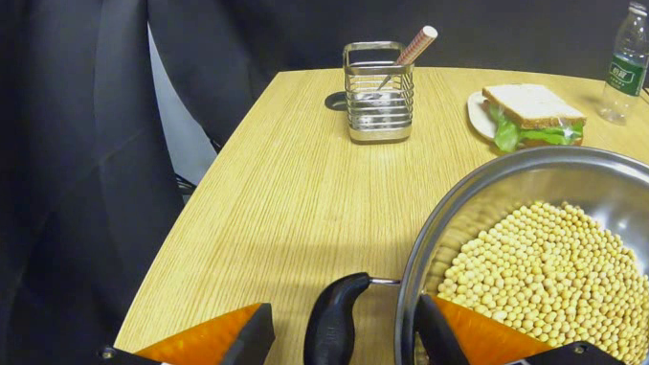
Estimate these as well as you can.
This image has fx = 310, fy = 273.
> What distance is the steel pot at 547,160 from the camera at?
168 millimeters from the camera.
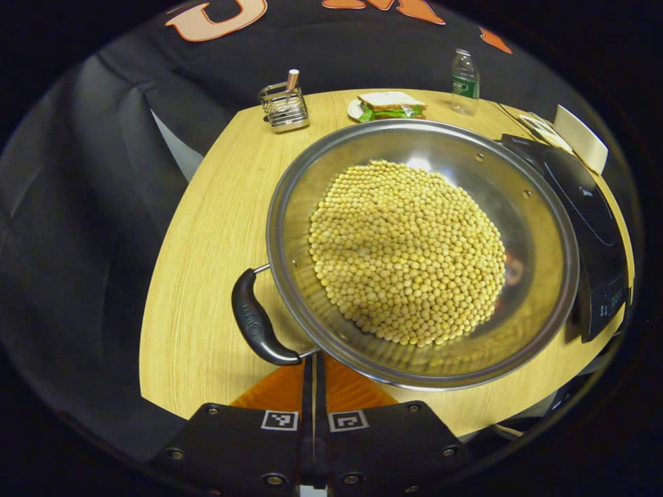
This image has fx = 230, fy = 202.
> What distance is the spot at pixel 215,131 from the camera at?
554 millimeters from the camera.
